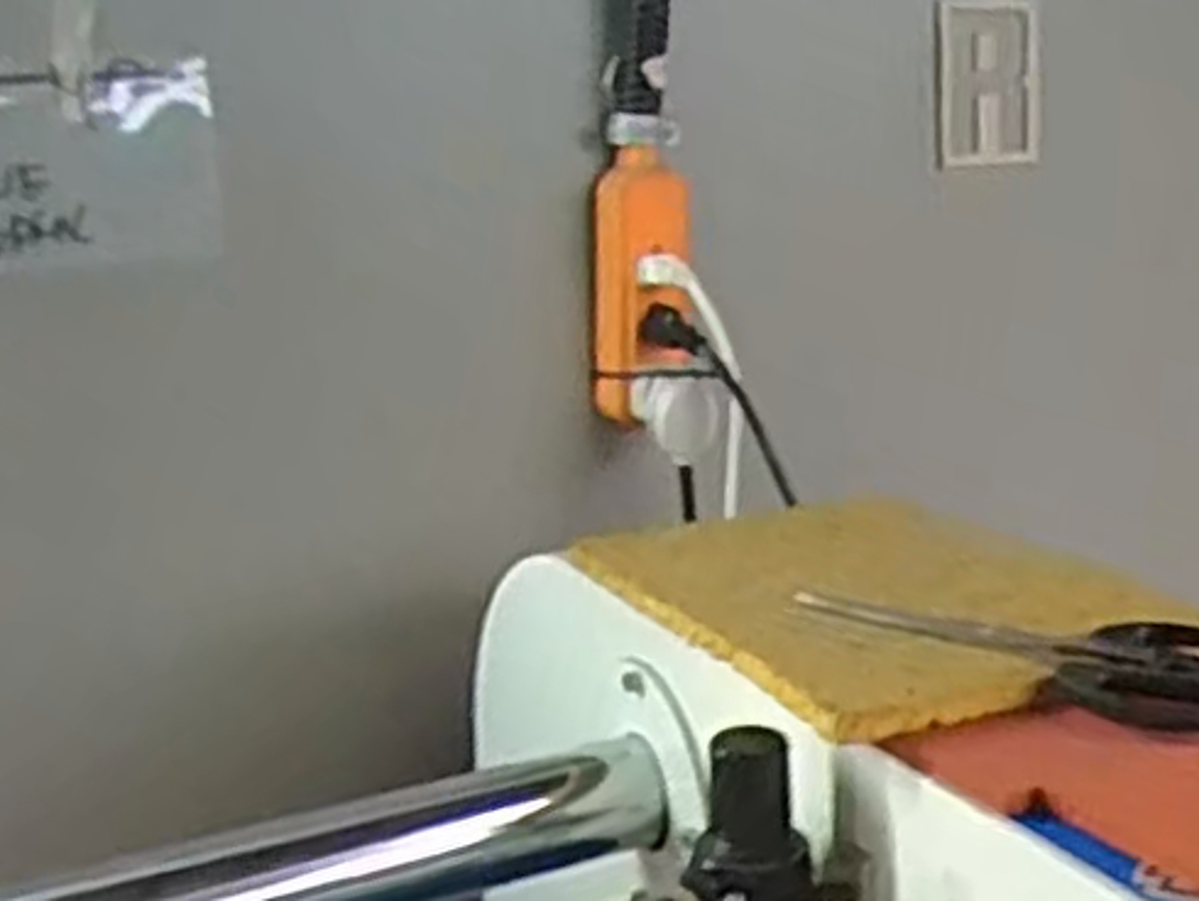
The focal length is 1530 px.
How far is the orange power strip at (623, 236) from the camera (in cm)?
97.6
